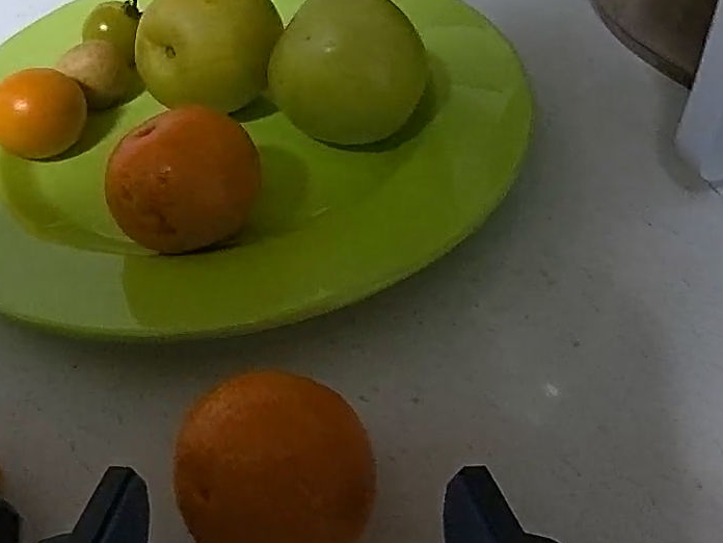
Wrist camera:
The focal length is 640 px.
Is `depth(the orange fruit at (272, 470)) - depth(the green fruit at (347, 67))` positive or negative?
negative
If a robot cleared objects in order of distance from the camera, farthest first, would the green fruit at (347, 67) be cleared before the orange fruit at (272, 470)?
yes
